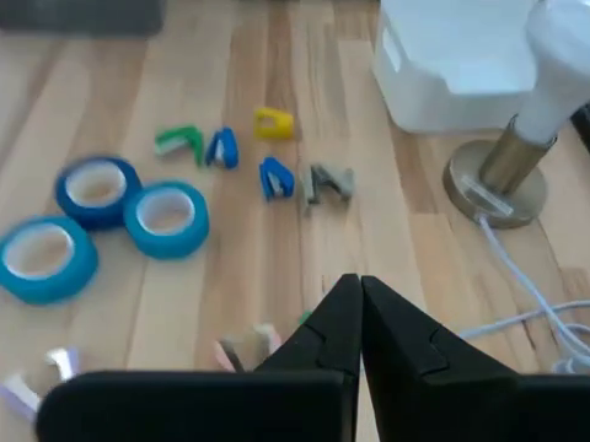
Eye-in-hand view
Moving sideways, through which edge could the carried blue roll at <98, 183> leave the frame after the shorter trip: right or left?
Left

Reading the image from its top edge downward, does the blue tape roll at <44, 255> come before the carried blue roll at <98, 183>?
No

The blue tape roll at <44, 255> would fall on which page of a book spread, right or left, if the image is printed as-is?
Left

